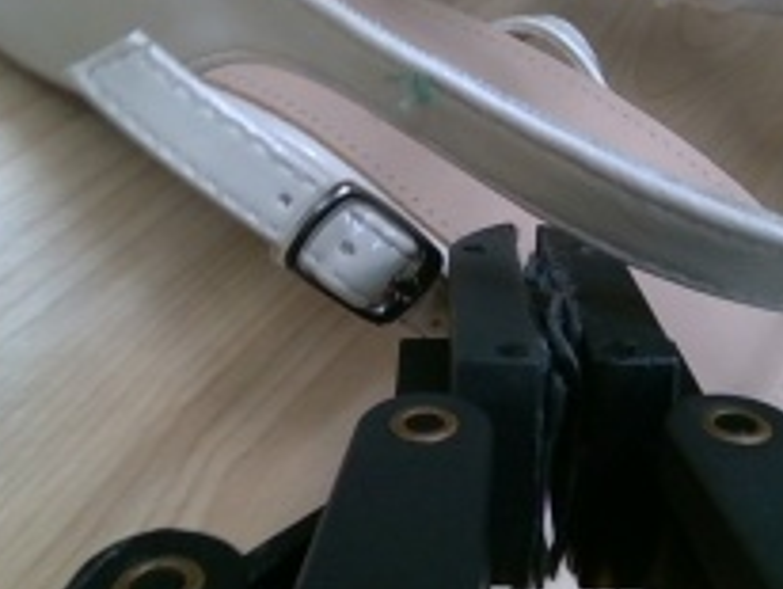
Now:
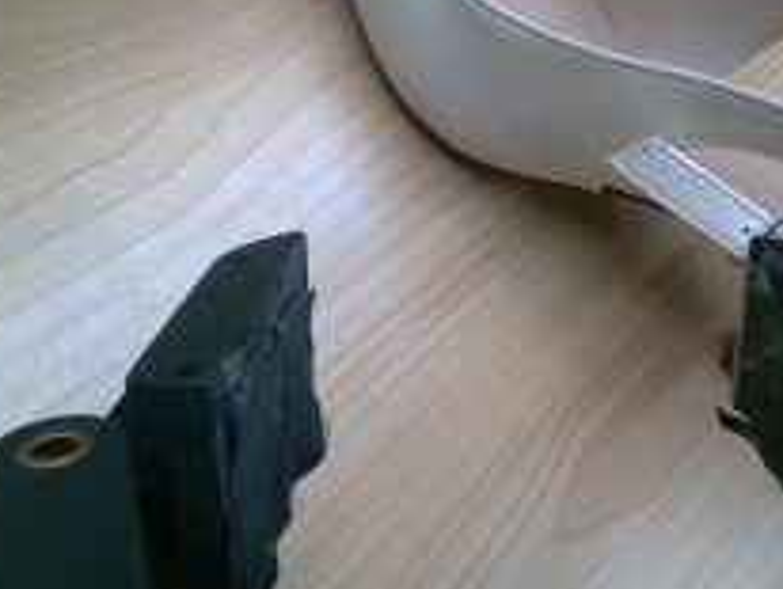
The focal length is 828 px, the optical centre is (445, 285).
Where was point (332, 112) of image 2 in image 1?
out of view
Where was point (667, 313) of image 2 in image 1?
hidden
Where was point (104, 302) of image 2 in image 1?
out of view
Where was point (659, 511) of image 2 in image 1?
hidden
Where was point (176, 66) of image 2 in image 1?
out of view
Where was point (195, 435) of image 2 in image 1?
on the gripper
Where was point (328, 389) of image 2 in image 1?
out of view
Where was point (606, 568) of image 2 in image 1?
out of view
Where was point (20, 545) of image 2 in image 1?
on the gripper
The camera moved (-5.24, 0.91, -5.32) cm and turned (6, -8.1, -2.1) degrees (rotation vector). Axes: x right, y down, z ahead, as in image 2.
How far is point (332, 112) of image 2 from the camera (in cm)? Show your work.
Same point in image 1: out of view, so can't triangulate
Depth ≈ 20.3 cm
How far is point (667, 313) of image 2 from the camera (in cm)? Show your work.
Same point in image 1: hidden, so can't triangulate
Depth ≈ 22.2 cm
